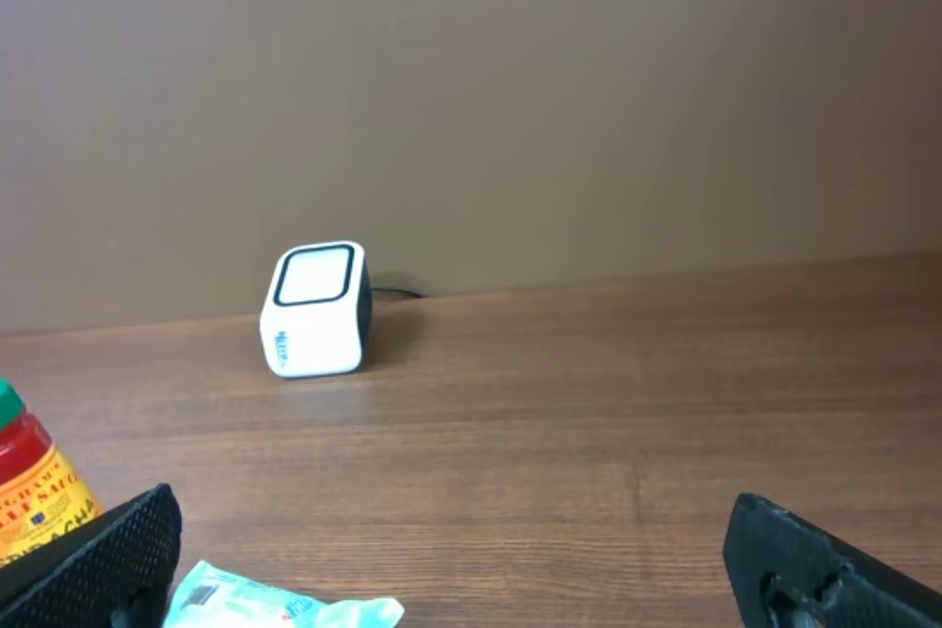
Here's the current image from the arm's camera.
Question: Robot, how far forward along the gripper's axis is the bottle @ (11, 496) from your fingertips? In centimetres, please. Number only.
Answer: 10.7

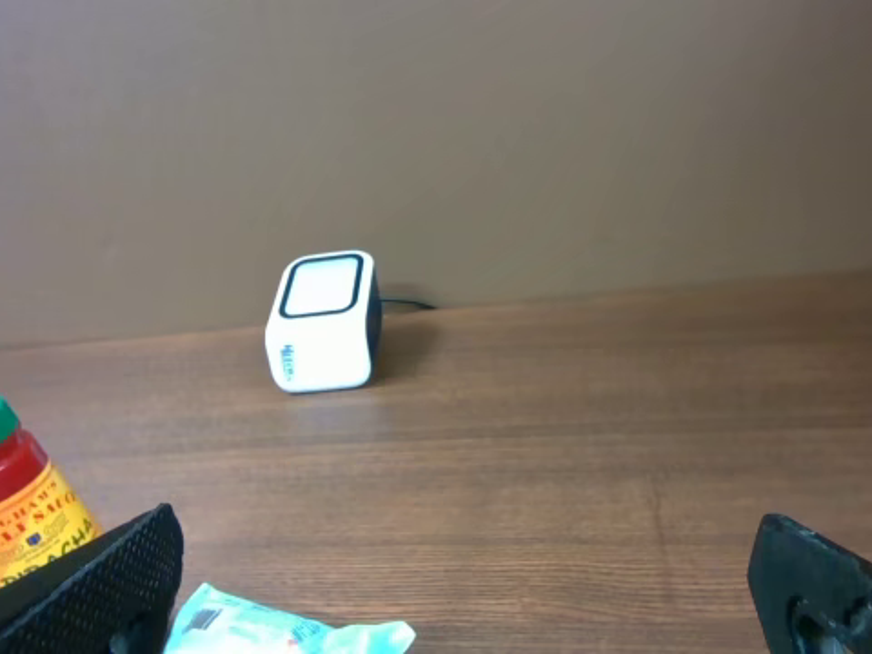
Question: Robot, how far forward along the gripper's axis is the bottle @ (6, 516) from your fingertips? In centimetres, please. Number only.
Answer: 10.7

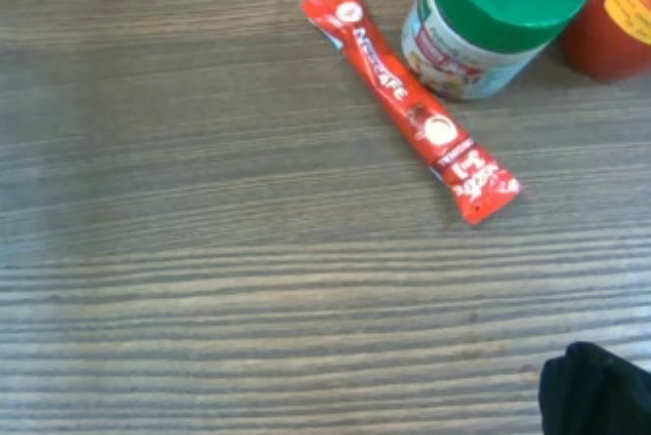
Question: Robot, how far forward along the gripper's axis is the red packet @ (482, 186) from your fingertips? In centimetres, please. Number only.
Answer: 21.3

